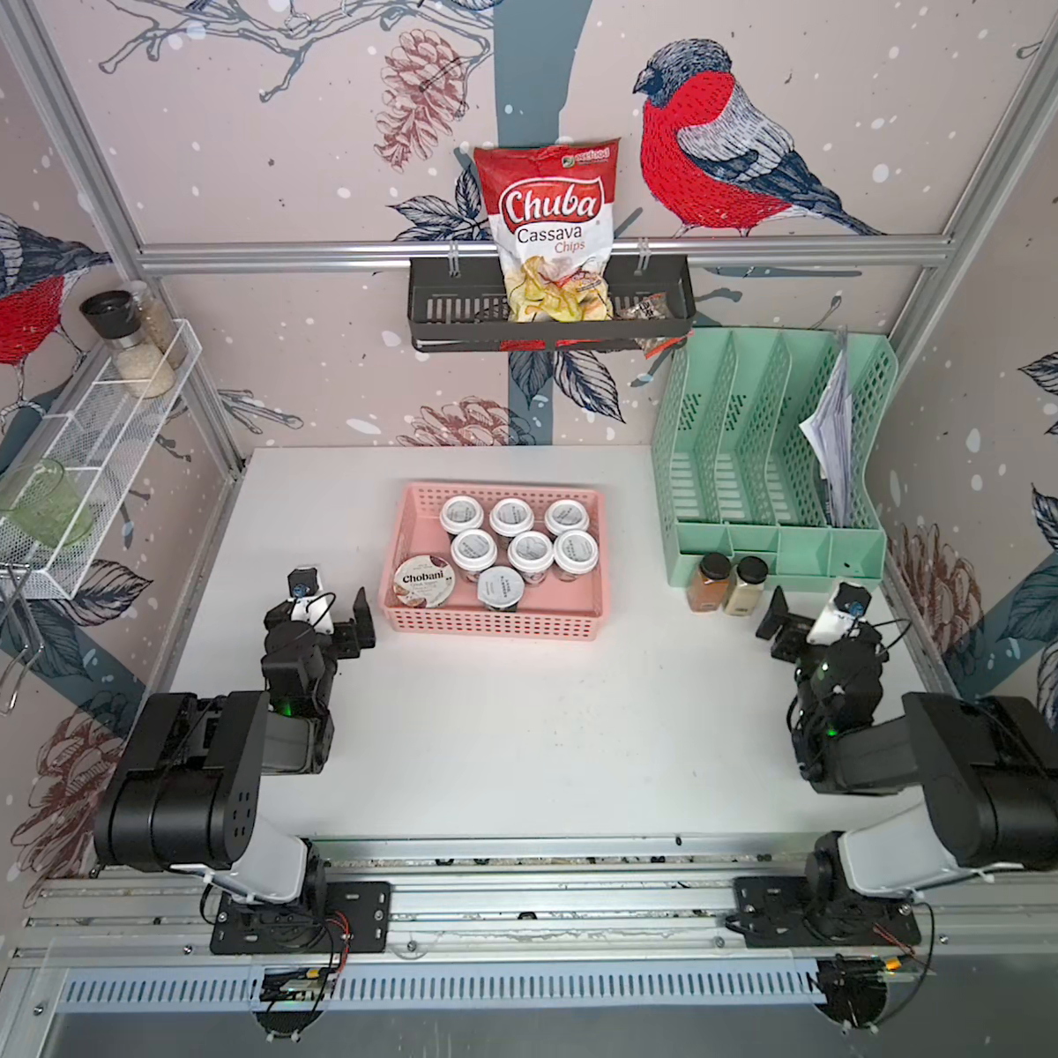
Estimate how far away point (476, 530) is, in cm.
102.7
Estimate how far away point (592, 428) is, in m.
1.247
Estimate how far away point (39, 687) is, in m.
0.790
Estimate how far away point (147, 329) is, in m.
0.853
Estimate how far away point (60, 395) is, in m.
0.809
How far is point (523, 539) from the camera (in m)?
1.017
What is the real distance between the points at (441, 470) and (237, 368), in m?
0.407
